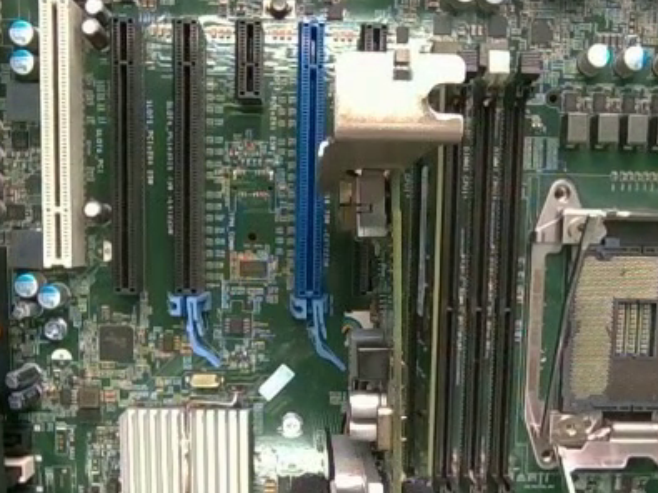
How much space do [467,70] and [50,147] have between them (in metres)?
0.134

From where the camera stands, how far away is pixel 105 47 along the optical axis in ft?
0.733

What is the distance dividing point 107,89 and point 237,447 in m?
0.129

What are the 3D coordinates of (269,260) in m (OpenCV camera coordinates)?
(-0.021, 0.005, 0.227)

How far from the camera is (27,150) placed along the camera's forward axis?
223 mm

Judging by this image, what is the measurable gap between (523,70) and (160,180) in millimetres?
124

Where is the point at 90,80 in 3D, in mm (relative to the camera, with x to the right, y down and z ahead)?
(-80, -55, 224)

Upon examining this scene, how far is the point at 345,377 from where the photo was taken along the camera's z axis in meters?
0.229

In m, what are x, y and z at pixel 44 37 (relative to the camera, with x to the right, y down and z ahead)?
(-0.089, -0.065, 0.209)

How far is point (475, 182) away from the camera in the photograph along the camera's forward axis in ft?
0.741

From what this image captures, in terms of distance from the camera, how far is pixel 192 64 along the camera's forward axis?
0.216m

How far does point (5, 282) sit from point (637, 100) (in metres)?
0.225

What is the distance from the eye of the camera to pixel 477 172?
0.742ft

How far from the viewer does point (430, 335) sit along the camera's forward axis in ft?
0.726

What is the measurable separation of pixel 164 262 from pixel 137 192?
0.99 inches

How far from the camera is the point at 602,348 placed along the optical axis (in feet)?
0.756

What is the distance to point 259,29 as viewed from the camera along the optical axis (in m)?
0.218

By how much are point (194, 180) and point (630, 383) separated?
0.551 ft
